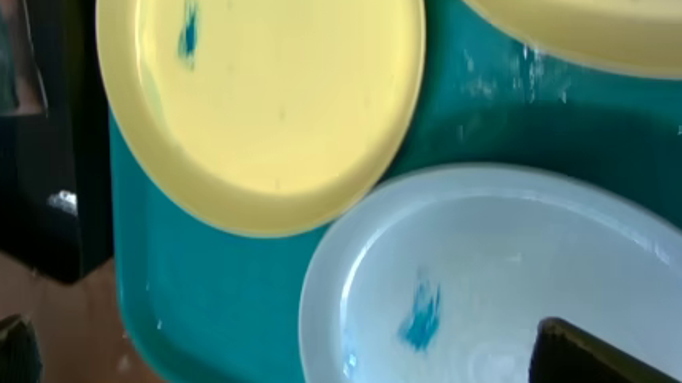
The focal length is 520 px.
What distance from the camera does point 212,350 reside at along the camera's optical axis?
0.323 m

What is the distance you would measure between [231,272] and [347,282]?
3.21 inches

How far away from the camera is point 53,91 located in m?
0.329

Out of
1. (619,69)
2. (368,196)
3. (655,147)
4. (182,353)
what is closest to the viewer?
(619,69)

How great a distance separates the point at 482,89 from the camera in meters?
0.206

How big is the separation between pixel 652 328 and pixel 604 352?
5.37 inches

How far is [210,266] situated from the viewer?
305 mm

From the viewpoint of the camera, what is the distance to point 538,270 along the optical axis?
211mm

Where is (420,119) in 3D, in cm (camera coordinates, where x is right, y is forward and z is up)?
(3.3, 21.9, 3.0)

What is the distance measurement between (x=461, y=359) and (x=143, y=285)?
20.8 cm

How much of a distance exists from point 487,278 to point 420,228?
0.033m

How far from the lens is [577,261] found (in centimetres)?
20.2

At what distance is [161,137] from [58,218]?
0.148m

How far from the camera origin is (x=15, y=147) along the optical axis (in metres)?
0.371

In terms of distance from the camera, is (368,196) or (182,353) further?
(182,353)

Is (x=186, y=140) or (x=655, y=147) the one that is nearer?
(x=655, y=147)

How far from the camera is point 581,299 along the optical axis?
0.678 ft

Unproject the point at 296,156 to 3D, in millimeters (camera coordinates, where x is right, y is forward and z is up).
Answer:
(-22, 252, 17)

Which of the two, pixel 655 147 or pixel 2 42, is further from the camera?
pixel 2 42

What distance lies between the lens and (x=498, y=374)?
0.232 m

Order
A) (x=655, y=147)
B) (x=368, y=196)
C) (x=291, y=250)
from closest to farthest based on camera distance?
(x=655, y=147), (x=368, y=196), (x=291, y=250)

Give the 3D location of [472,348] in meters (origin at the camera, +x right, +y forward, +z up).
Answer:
(0.056, 0.234, -0.067)

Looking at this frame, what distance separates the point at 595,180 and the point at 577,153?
0.037ft
